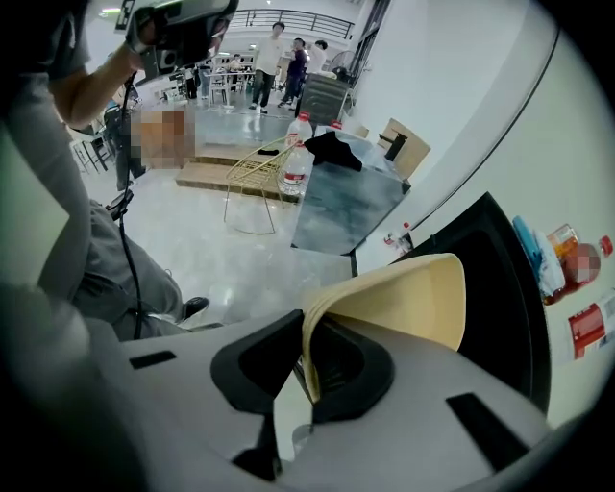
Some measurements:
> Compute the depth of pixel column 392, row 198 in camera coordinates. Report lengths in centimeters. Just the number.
69.5
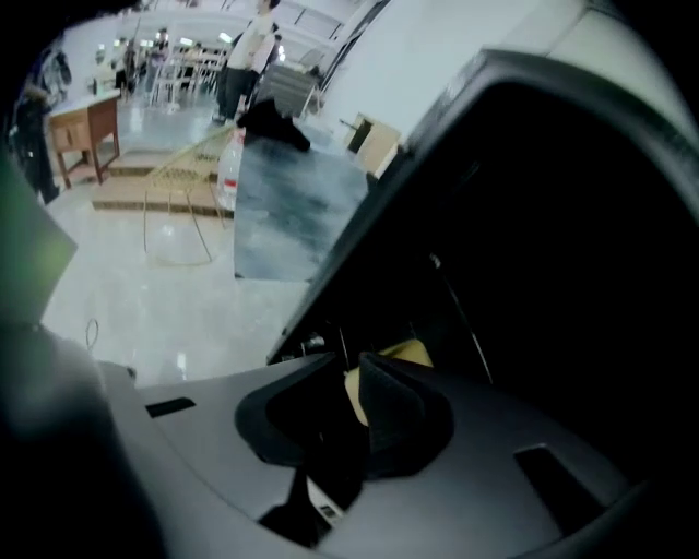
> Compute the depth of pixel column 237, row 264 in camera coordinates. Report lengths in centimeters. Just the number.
78.5
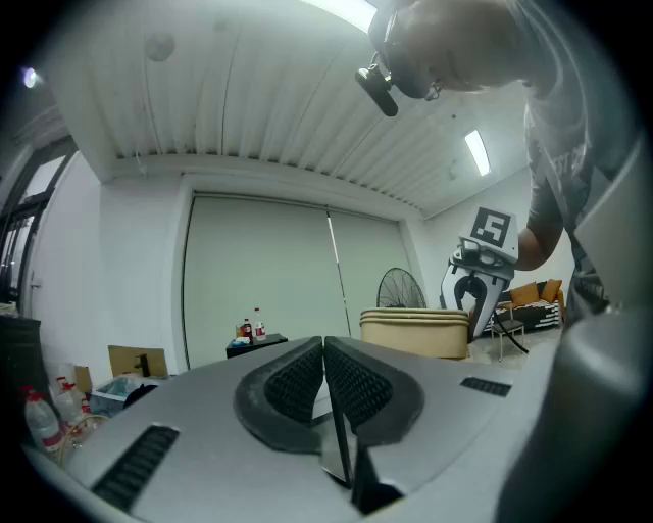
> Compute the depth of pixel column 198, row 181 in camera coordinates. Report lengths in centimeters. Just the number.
123.2
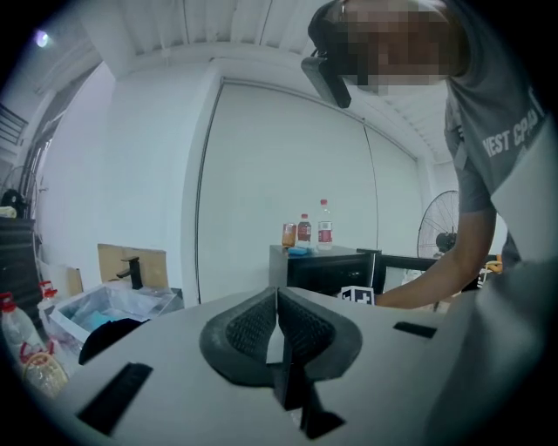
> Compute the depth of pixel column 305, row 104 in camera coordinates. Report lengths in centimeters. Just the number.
104.3
